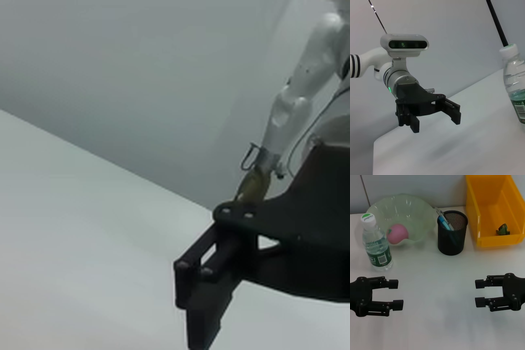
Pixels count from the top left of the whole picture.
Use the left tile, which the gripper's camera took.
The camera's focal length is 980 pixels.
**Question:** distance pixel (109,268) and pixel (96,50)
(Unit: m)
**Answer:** 0.289 meters

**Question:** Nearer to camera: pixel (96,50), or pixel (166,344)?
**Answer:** pixel (166,344)

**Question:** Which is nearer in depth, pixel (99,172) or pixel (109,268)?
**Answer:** pixel (109,268)

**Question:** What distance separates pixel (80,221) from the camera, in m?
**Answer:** 0.702 meters

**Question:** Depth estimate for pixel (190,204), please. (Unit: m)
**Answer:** 0.848 meters

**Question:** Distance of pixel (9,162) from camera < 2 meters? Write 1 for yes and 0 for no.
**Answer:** 1

